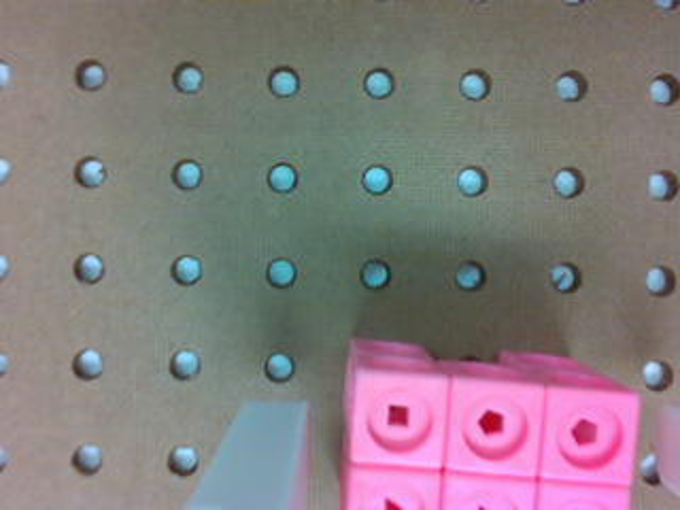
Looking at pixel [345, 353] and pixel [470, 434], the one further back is pixel [345, 353].
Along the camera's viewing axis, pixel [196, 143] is 16.8 cm out.
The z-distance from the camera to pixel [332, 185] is 16.9 cm.
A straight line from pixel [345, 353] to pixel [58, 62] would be 10.5 cm long.
